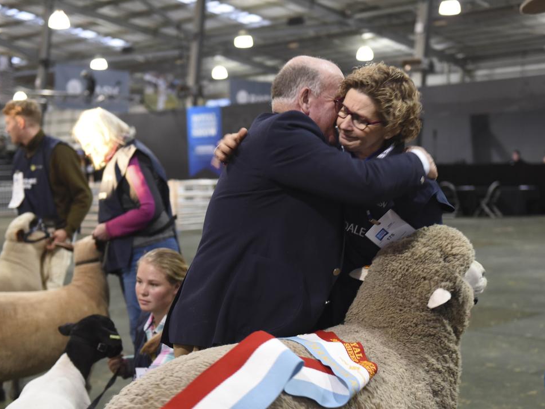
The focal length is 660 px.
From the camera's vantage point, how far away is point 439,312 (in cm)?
195

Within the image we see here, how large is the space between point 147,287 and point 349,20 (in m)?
20.7

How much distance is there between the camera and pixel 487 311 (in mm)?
6256

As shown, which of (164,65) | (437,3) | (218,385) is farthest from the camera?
(164,65)

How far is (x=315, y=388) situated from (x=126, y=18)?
79.5 feet

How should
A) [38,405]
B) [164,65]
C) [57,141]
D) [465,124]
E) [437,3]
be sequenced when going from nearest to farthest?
[38,405] < [57,141] < [437,3] < [465,124] < [164,65]

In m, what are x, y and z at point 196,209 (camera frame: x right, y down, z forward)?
(-1.89, 0.12, 16.43)

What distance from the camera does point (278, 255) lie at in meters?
1.85

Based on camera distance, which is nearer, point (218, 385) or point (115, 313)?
point (218, 385)

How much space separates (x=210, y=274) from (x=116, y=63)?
3128 cm

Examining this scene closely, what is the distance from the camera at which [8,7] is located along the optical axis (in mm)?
22742

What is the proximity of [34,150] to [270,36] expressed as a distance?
20.9 m

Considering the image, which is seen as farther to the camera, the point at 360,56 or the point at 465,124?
the point at 465,124

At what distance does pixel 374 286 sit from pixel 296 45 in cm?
2578

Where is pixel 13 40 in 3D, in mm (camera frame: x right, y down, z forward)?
(-10473, -6647, 27073)

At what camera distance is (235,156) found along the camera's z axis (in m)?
1.93

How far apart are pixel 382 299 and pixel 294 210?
1.29 feet

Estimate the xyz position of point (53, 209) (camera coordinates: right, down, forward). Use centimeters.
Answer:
(-155, 4, 475)

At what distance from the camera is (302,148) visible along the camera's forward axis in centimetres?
180

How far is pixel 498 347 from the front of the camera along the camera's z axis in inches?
195

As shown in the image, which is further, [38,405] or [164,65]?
[164,65]

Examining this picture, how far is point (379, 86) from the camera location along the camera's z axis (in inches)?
75.1

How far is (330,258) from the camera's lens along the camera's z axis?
1.93m
